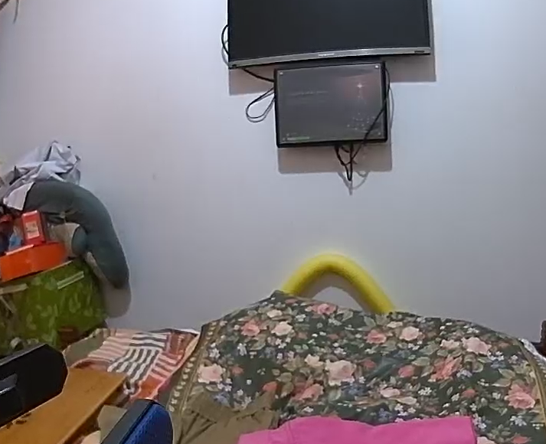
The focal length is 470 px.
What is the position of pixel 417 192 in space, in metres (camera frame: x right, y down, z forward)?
(0.519, -0.112, 1.660)

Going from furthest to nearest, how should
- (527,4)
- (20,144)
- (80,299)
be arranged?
(20,144) > (80,299) > (527,4)

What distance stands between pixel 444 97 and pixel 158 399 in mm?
1365

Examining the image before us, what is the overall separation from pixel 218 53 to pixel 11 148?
1.153 m

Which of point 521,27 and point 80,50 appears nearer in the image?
point 521,27

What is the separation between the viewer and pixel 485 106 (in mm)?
1557

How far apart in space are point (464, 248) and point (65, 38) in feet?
6.444

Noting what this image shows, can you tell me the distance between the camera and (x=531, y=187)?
155.2 cm

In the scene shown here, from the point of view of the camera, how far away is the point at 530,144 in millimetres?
1532

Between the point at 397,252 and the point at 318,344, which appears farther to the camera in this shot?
the point at 397,252

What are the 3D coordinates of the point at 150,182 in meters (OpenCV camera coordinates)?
(-0.509, -0.168, 1.917)

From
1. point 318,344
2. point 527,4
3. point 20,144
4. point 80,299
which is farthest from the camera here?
point 20,144

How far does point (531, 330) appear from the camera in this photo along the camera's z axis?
1.623 meters

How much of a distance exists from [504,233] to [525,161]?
0.931 ft

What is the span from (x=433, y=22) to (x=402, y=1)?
5.76 inches

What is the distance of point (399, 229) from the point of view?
1.696 m

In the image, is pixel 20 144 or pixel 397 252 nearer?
pixel 397 252

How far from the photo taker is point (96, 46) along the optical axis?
6.261ft

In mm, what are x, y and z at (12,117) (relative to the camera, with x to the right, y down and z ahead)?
(-1310, -539, 2065)

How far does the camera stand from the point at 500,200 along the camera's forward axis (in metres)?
1.589

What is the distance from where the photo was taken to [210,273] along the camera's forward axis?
190.4cm

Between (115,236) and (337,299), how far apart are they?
0.945m

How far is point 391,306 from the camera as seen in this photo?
173.7 cm
